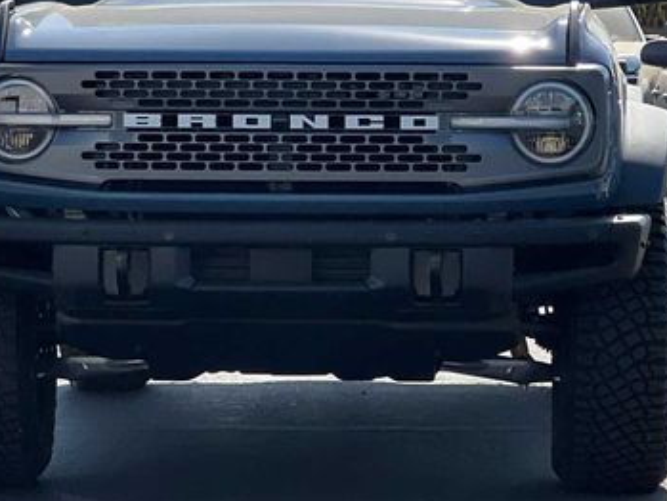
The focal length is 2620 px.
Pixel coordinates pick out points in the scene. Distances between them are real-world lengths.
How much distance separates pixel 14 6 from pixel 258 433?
2.16m

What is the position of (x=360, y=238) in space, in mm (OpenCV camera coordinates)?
(70, -32, 6833)

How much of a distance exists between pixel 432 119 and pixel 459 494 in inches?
54.6

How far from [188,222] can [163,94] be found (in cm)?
36

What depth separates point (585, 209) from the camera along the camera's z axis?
7019 millimetres

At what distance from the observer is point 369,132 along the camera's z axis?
694 cm

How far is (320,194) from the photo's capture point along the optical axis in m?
6.94

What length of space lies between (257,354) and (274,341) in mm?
104

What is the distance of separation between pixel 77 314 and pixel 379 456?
1823 mm

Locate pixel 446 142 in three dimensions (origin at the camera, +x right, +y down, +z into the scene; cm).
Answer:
(30, -29, 694)

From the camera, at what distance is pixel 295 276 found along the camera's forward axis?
6891 millimetres

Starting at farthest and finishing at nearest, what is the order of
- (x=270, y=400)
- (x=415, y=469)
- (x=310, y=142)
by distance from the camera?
1. (x=270, y=400)
2. (x=415, y=469)
3. (x=310, y=142)

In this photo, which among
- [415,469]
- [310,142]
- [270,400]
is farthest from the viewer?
[270,400]

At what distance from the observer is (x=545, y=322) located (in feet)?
24.7

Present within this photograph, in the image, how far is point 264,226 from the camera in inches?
270

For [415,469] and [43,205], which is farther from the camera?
[415,469]

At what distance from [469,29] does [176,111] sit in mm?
865

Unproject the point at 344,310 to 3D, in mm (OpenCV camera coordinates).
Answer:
(30, 159, 6940)

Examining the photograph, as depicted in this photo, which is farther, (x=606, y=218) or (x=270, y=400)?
(x=270, y=400)

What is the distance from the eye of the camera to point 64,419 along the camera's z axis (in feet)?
31.0

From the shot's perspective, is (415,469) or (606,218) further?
(415,469)

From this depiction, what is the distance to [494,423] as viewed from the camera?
936cm

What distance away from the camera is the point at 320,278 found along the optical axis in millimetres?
6920
